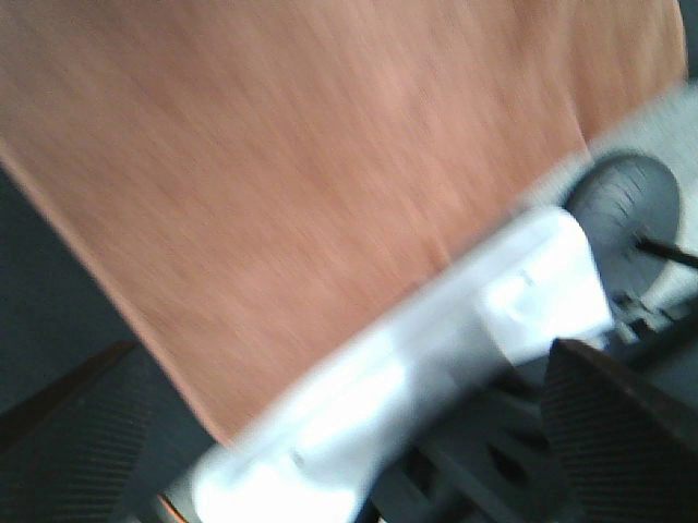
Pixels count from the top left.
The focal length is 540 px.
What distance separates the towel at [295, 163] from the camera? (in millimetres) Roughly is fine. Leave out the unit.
240
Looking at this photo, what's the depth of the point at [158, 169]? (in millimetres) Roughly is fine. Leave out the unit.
218
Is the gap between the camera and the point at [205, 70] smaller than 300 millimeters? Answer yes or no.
yes
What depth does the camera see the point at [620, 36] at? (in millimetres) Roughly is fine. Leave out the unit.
286
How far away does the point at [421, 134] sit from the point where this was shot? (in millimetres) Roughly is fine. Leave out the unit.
260
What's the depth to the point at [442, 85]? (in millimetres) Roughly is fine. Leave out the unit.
257
